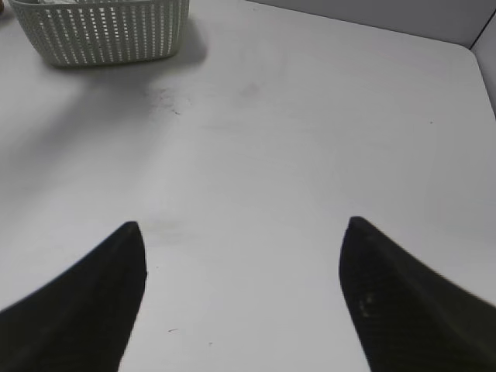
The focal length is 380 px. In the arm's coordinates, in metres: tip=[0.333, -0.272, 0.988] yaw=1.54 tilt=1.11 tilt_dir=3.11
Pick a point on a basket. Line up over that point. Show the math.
Basket: pixel (87, 32)
Where the gripper would land: below the picture
Gap right in the picture ~ -0.174 m
Gap up in the picture ~ 0.347 m
Picture right, in the arm's axes = (cos(yaw), sin(yaw)) = (cos(1.54), sin(1.54)) = (0.031, 1.000)
Picture up, in the arm's axes = (-sin(yaw), cos(yaw)) = (-1.000, 0.031)
Move = gap right * picture right + gap up * picture up = -0.174 * (0.031, 1.000) + 0.347 * (-1.000, 0.031) = (-0.352, -0.163) m
Target = tip + move = (0.333, -0.272) + (-0.352, -0.163) = (-0.019, -0.435) m
Length of the move = sqrt((-0.352)**2 + (-0.163)**2) = 0.388 m
Lined up before the move (within 0.02 m)? 0.388 >= 0.02, so no
